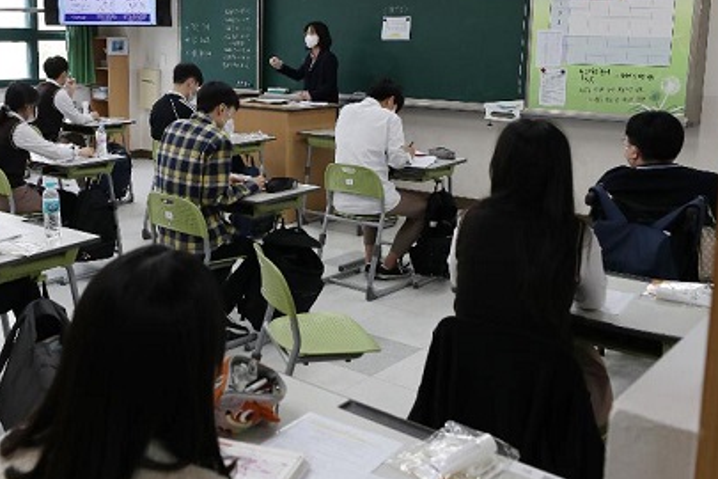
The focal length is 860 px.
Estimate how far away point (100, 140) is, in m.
6.199
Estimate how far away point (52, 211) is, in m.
3.652
